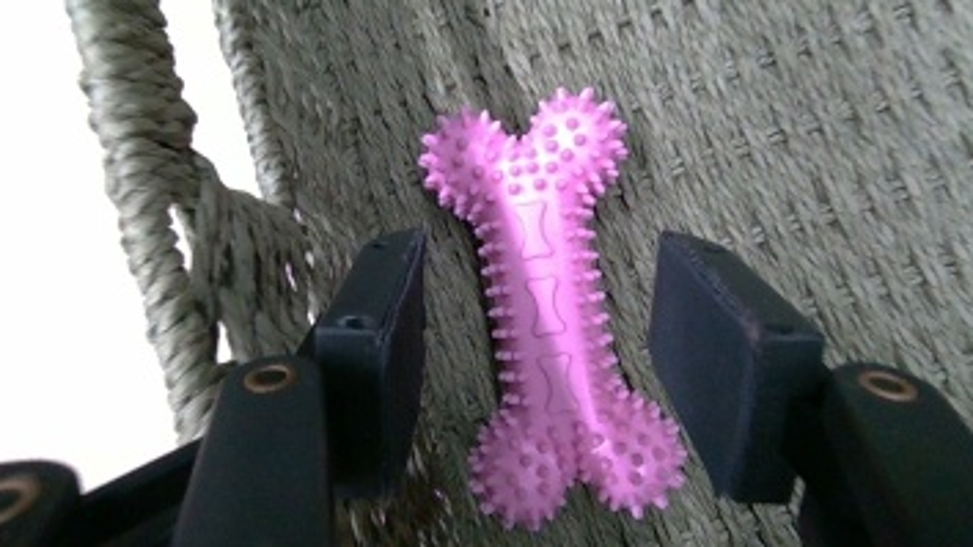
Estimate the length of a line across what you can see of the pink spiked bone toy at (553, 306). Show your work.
Real size ~ 9.4 cm
Endpoints: (527, 135), (580, 480)
Size in the image = sqrt((580 - 527)**2 + (480 - 135)**2) = 349 px
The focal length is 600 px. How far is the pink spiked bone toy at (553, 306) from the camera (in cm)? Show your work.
Distance from the camera = focal length * real size / size in the image = 600 * 9.4 / 349 = 16.2 cm
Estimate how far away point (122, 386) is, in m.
0.211
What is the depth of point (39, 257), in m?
0.219
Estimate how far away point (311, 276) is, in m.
0.114
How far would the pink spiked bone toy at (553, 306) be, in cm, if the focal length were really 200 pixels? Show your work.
Distance from the camera = focal length * real size / size in the image = 200 * 9.4 / 349 = 5.4 cm
